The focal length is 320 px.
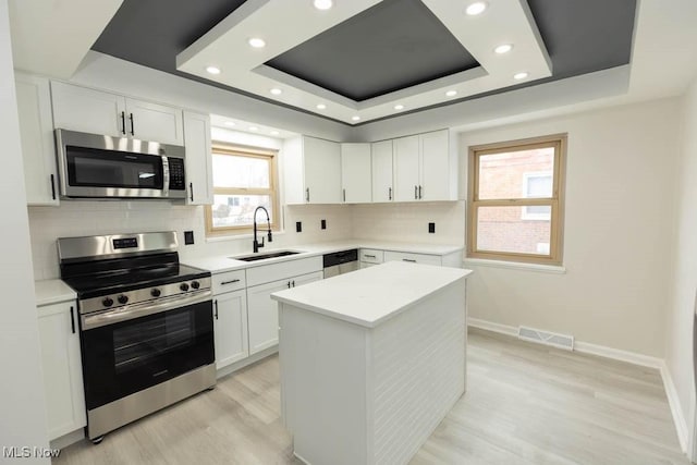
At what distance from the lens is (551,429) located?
6.52ft

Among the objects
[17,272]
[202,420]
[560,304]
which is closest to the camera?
[17,272]

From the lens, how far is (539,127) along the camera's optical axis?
317 cm

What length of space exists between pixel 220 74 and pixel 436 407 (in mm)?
2740

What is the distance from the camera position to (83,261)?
226 cm

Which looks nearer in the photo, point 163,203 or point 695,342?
point 695,342

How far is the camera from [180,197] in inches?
101

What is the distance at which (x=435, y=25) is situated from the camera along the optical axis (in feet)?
6.75

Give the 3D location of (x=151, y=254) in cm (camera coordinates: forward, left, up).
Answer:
(262, 162, -18)

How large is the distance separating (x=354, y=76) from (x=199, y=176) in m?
1.62

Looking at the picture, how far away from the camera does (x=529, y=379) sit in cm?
256

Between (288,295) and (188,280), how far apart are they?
3.38 feet

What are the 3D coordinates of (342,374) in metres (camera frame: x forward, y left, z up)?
(1.50, 0.03, -0.67)

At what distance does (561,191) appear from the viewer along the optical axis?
10.2 ft

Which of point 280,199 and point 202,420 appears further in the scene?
point 280,199

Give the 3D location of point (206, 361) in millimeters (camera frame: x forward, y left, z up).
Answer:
(2430, 1091, -986)

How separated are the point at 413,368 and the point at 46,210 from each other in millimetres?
2634

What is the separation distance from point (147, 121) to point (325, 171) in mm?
1947

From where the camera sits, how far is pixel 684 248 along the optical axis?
2.16m

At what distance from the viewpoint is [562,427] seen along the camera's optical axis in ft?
6.58

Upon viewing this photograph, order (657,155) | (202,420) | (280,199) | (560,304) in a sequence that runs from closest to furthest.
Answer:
1. (202,420)
2. (657,155)
3. (560,304)
4. (280,199)

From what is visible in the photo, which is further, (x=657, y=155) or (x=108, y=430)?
(x=657, y=155)

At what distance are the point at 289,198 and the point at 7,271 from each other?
266cm
